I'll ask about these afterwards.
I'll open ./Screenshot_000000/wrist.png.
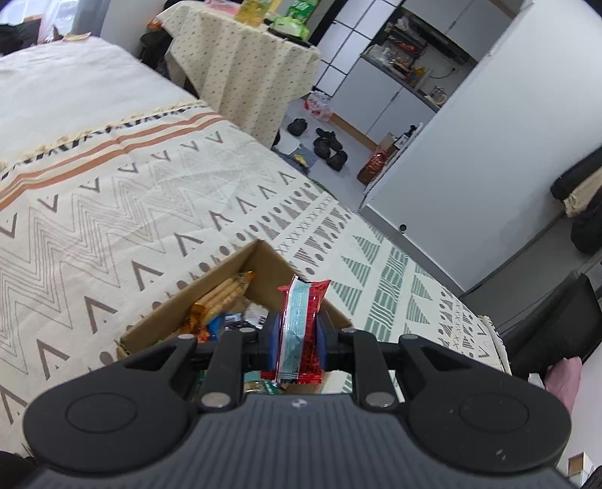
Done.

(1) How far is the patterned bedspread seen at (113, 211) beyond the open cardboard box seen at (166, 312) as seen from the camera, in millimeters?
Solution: 123 millimetres
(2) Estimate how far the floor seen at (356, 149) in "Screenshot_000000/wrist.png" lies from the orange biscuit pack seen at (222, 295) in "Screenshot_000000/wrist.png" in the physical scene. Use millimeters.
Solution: 2323 millimetres
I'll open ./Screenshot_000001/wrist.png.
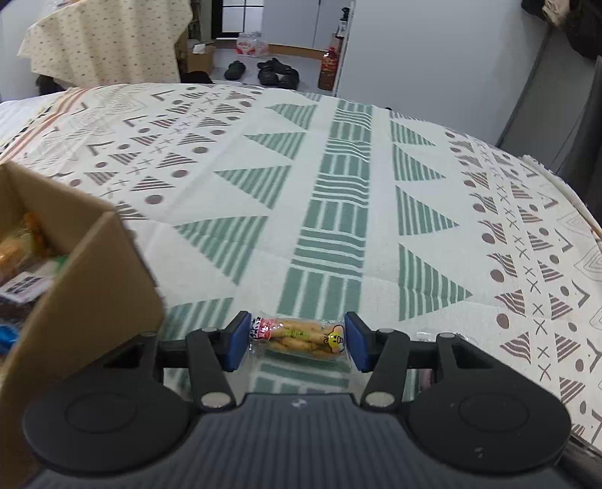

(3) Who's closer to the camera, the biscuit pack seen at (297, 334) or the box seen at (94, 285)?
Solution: the box
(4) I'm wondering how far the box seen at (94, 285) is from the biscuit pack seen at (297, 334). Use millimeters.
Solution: 95 millimetres
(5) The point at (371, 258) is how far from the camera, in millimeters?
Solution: 212 millimetres
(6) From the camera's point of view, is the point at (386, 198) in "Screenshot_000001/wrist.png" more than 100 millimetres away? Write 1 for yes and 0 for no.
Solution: 1
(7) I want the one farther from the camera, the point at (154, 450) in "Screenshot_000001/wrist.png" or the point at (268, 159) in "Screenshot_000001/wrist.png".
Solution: the point at (268, 159) in "Screenshot_000001/wrist.png"
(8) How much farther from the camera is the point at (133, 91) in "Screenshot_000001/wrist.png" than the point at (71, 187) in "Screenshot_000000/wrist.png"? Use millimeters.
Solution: 80 millimetres
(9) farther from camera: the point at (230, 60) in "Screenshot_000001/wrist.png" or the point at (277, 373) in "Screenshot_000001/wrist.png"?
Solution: the point at (230, 60) in "Screenshot_000001/wrist.png"
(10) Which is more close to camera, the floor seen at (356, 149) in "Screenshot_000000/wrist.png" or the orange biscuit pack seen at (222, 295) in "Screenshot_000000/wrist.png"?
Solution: the orange biscuit pack
